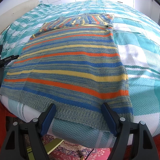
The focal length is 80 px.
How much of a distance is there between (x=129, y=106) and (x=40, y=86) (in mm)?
161

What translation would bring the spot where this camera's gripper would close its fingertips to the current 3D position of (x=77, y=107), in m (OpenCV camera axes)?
(-0.001, -0.003, -0.018)

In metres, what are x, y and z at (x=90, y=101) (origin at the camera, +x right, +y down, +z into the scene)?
(0.017, 0.032, 0.112)

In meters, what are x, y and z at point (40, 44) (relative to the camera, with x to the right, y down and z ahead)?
(-0.143, -0.134, 0.229)

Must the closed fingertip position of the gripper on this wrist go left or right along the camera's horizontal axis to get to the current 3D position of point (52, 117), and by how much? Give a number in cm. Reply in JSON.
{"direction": "left", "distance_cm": 3.6}

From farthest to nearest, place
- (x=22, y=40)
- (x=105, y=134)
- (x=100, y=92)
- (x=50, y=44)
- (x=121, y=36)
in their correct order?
(x=22, y=40), (x=50, y=44), (x=121, y=36), (x=100, y=92), (x=105, y=134)

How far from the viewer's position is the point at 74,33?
21.4cm

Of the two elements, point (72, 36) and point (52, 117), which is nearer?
point (52, 117)

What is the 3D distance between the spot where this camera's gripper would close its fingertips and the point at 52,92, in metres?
0.05

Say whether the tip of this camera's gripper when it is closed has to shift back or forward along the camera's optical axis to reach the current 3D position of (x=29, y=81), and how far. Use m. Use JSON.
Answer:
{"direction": "forward", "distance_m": 0.022}

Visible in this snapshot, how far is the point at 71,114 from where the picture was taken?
101mm

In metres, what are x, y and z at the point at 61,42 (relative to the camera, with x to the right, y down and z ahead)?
(-0.054, -0.111, 0.199)

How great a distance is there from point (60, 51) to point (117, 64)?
13.5 cm

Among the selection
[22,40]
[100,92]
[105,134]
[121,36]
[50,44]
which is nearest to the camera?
[105,134]

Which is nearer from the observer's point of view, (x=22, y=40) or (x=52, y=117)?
(x=52, y=117)

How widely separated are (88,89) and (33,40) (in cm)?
35.4

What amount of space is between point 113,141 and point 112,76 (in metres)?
0.11

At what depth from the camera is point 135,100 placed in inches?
3.57

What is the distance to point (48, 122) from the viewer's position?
75 mm

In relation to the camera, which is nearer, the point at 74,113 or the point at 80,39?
the point at 74,113

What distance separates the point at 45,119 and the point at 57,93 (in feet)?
0.20

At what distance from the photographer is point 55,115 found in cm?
10.3

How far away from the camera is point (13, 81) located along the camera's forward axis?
0.554 feet

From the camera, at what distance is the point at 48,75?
0.479ft

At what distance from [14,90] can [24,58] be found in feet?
0.41

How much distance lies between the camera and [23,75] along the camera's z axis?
0.17m

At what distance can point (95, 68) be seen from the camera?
0.458ft
